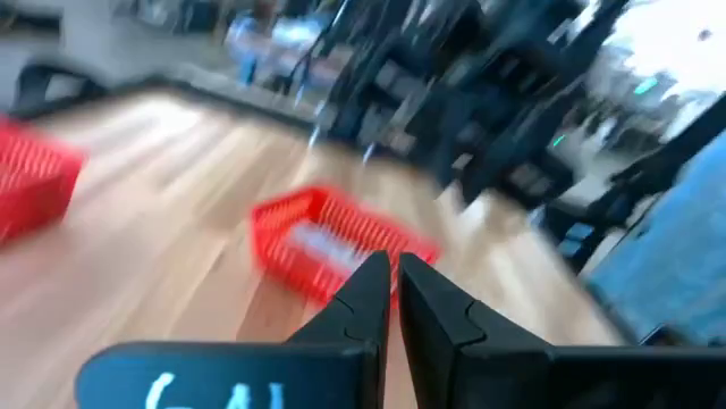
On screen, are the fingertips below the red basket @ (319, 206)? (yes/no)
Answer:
Yes.
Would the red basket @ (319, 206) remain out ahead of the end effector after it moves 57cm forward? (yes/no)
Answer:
No.
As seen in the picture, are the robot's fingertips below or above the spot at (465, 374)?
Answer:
Above.
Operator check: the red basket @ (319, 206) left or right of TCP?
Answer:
Left.
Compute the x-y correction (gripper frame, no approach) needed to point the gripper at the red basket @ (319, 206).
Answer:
6.2cm to the left, 7.9cm down.
